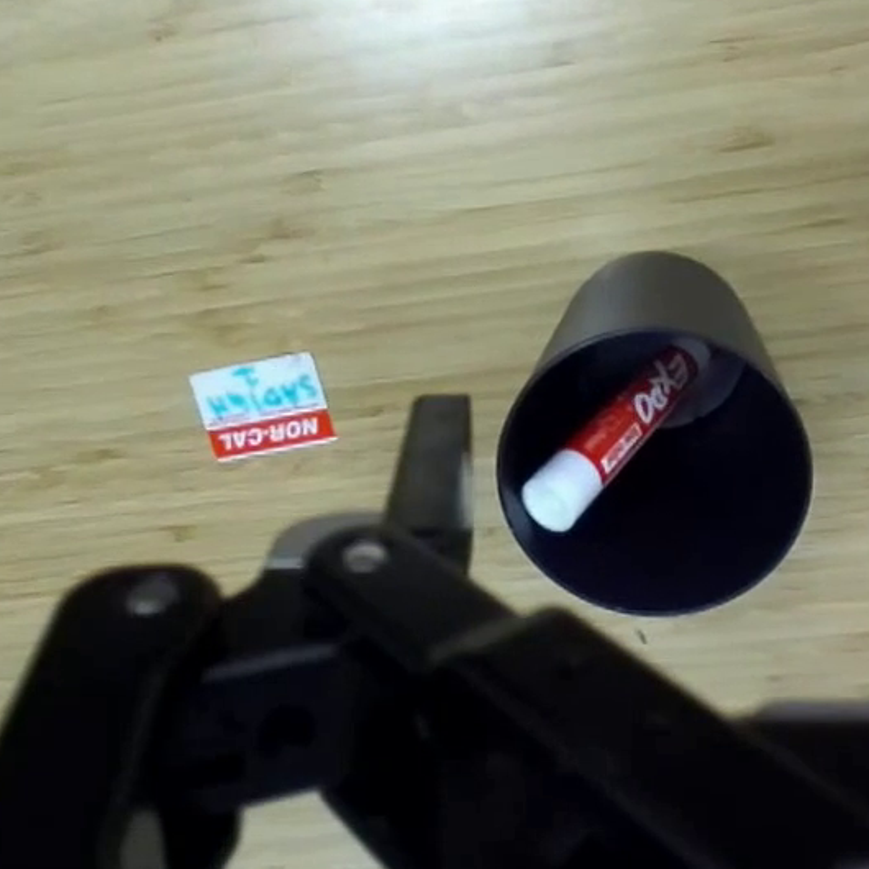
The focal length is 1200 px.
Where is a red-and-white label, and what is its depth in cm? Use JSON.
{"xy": [264, 409], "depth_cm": 47.0}
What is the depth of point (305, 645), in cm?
11.2
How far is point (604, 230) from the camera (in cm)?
43.8
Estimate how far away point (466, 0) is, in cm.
41.6
